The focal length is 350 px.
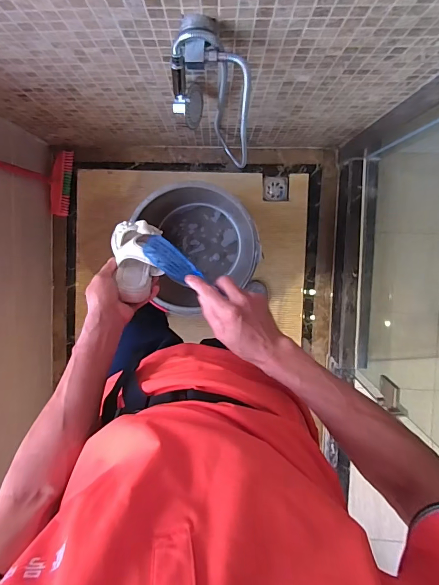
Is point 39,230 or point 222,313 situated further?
point 39,230

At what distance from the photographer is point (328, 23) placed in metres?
0.501

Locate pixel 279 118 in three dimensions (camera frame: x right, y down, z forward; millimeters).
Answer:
(166, -486, 932)

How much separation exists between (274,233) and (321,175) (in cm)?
26.6

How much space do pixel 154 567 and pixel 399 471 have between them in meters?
0.288

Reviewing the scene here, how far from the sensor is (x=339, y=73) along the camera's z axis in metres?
0.661

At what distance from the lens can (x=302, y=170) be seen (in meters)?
1.249

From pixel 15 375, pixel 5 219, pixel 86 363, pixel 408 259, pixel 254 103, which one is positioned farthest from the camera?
pixel 408 259

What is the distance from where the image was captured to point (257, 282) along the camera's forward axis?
1.306m

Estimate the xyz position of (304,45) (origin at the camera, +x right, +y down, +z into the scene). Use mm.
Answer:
(145, -427, 568)

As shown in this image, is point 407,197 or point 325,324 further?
point 325,324

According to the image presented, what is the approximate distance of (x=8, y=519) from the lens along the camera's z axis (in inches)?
13.03

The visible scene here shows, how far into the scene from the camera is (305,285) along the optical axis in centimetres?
134.1

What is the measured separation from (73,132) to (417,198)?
115.5 cm

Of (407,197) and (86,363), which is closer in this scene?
(86,363)

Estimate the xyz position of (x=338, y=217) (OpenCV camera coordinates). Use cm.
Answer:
(41.9, -27.6, 125.2)

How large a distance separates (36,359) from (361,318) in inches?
44.34

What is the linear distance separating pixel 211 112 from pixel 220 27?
368 millimetres

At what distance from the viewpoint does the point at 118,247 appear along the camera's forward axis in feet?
2.038

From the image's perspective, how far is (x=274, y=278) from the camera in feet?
4.307

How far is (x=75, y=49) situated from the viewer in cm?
56.5

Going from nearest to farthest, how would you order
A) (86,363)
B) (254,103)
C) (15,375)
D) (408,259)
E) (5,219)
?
(86,363), (254,103), (5,219), (15,375), (408,259)

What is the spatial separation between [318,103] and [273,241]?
55.2cm
